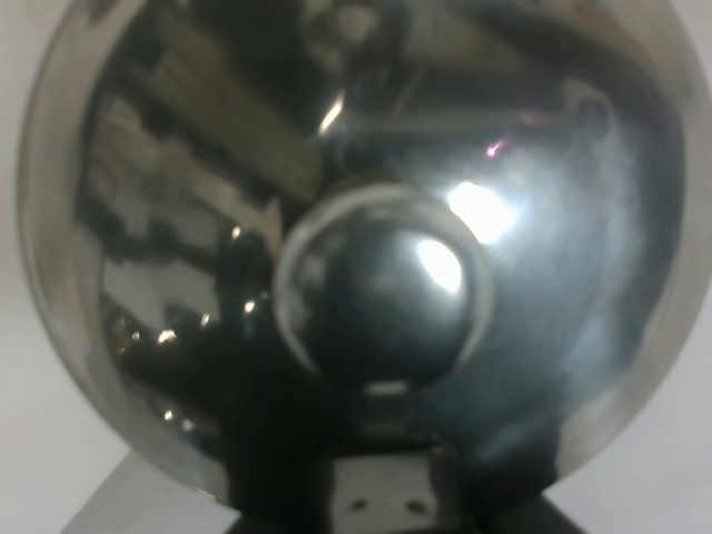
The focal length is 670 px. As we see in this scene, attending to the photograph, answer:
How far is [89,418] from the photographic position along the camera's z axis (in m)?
0.320

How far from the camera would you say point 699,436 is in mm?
334

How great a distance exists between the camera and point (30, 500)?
332mm

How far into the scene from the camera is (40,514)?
1.140ft

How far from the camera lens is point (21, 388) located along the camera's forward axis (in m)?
0.271
